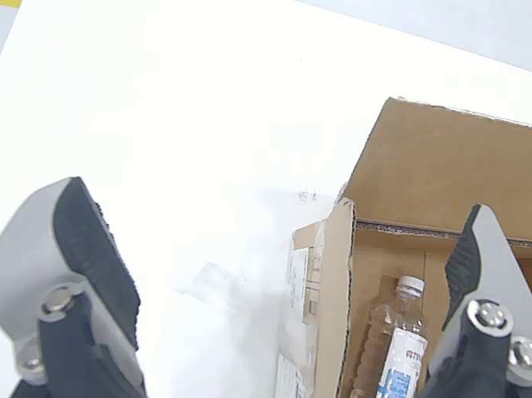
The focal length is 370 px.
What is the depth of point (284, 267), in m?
0.463
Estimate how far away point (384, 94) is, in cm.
53.6
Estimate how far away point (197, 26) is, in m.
0.498
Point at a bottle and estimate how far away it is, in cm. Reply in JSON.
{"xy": [387, 373], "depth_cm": 39.9}
